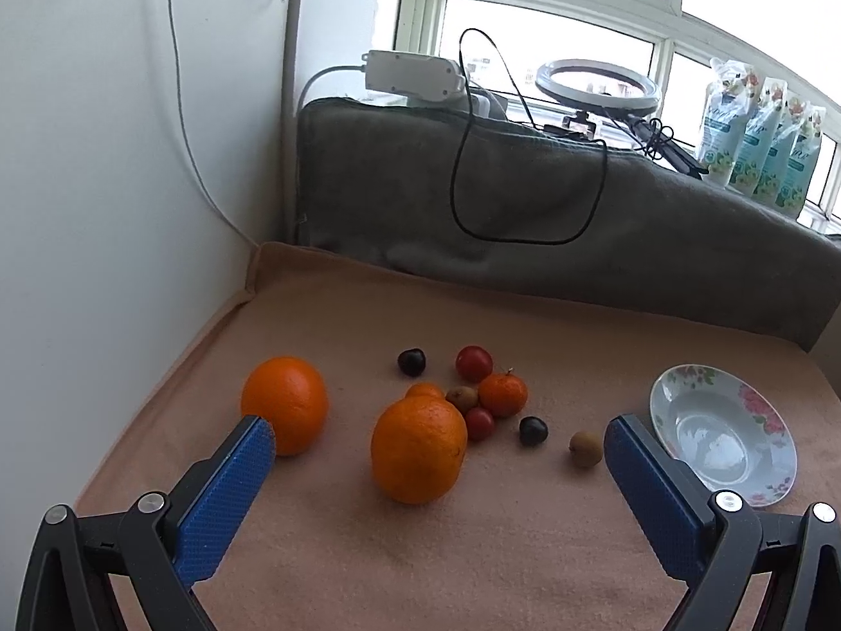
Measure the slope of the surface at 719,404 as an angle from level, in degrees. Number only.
27

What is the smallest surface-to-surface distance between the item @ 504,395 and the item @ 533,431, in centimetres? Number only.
1.1

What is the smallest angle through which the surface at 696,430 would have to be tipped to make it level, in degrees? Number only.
5

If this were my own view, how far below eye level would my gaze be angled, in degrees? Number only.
35

